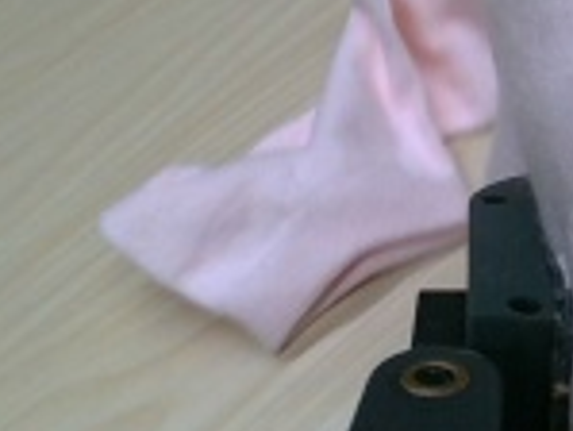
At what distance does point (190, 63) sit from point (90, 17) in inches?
2.82

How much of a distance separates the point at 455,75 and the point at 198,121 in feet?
0.303

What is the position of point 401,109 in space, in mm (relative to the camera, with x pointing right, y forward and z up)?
(32, 226, 29)

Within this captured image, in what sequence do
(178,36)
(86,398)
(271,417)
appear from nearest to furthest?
(271,417), (86,398), (178,36)

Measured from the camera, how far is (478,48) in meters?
0.221

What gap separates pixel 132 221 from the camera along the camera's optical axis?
0.220 meters

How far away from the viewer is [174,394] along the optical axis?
0.713 feet

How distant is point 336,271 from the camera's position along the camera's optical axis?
0.202 meters

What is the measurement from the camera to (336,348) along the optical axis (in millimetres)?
203

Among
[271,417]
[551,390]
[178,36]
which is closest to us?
[551,390]

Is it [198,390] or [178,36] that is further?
[178,36]

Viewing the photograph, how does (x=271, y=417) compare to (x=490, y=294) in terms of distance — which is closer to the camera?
(x=490, y=294)

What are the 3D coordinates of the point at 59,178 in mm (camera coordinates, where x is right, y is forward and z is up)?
(-71, 295, 12)

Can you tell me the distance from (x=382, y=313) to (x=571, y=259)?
12.4 centimetres

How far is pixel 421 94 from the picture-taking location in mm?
225

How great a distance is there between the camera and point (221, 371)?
0.215m

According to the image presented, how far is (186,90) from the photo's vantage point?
0.972ft

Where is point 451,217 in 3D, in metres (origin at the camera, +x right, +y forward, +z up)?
(0.041, 0.204, -0.001)

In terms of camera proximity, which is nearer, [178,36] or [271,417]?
[271,417]

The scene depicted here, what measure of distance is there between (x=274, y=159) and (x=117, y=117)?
10.3 cm

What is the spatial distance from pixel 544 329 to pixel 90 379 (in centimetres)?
17.5

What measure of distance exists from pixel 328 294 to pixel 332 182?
0.027 meters

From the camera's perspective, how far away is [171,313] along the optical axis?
0.771 ft
